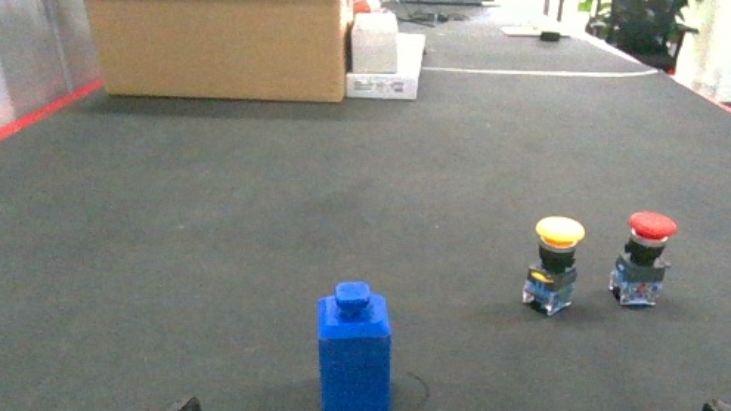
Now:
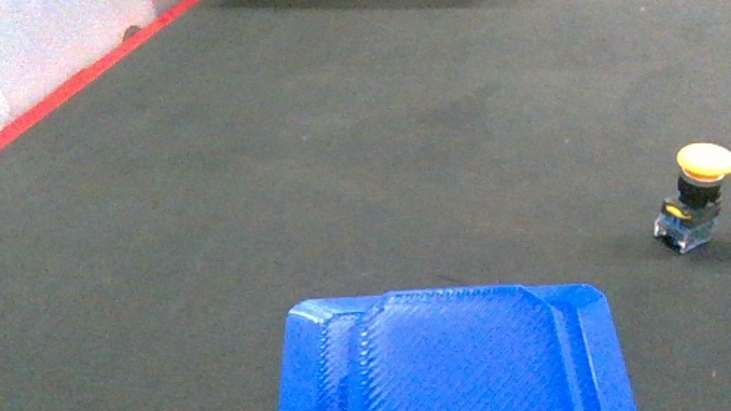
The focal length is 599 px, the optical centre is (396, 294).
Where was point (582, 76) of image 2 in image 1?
[444, 175]
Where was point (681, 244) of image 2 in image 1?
[547, 308]
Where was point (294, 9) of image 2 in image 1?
[166, 117]
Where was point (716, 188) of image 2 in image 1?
[571, 254]
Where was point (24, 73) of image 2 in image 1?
out of view
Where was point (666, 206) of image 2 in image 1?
[531, 272]
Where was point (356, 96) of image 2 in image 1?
[233, 191]
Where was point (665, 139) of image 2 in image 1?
[521, 225]
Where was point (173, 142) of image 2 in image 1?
[34, 232]
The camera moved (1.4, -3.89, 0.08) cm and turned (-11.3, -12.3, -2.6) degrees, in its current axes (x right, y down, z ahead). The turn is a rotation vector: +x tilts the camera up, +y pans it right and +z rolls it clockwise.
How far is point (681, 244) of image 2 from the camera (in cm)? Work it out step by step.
Match in image 1: (547, 308)
Lens distortion: small
Without the rotation = (547, 308) rotated by (11.3, 12.3, 2.6) degrees = (700, 195)
Disparity in y = 195 - 244 = -49 px
Pixels from centre = 195 - 294 = -99 px
Depth = (focal length × move down - pixels from centre × move ahead) / disparity = (599 × (-3.89) - (-99) × 0.08) / (-49) = (-2330.11 - (-7.92)) / (-49) = -2322.19 / (-49) = 47.4 cm
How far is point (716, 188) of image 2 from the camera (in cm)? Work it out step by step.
Match in image 1: (571, 254)
Lens distortion: small
Without the rotation = (571, 254) rotated by (11.3, 12.3, 2.6) degrees = (737, 134)
Disparity in y = 134 - 188 = -54 px
Pixels from centre = 134 - 294 = -160 px
Depth = (focal length × move down - pixels from centre × move ahead) / disparity = (599 × (-3.89) - (-160) × 0.08) / (-54) = (-2330.11 - (-12.8)) / (-54) = -2317.31 / (-54) = 42.9 cm
